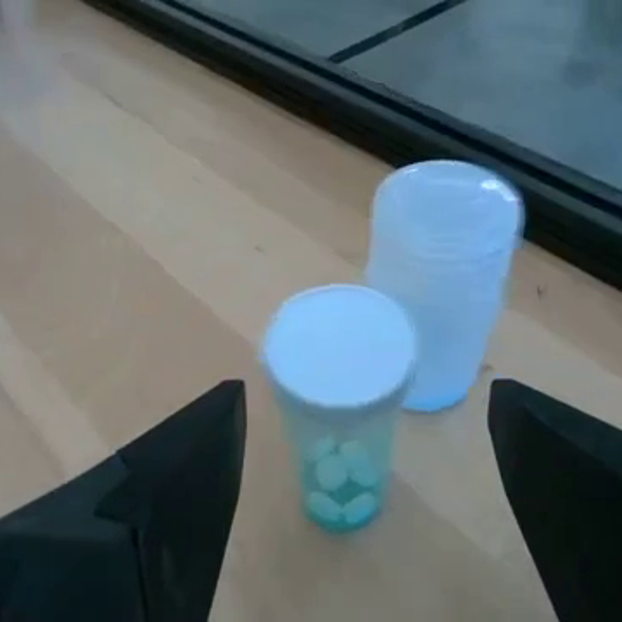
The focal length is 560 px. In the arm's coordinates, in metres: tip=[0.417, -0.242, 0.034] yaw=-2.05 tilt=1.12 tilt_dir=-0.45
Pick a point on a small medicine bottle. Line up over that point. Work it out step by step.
Small medicine bottle: at (337, 415)
Going straight down, the gripper lands at: (381, 401)
Gap right in the image ~ -0.007 m
Gap up in the image ~ -0.012 m
Image right, in the arm's axes = (cos(yaw), sin(yaw)) = (cos(-2.05), sin(-2.05)) = (-0.461, -0.887)
Image up, in the arm's axes = (-sin(yaw), cos(yaw)) = (0.887, -0.461)
Move = gap right * image right + gap up * image up = -0.007 * (-0.461, -0.887) + (-0.012) * (0.887, -0.461) = (-0.007, 0.012) m
New position = tip + move = (0.417, -0.242) + (-0.007, 0.012) = (0.410, -0.230) m
Distance to move = sqrt((-0.007)**2 + 0.012**2) = 0.014 m
Lined up before the move (within 0.02 m)? 0.014 < 0.02, so yes
